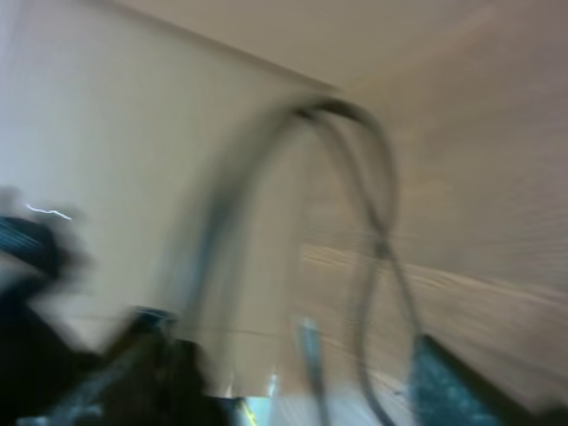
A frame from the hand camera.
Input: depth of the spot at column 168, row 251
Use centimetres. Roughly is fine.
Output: 85
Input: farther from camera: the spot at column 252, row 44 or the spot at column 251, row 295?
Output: spot at column 251, row 295
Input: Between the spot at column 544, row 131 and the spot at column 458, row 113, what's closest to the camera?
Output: spot at column 544, row 131
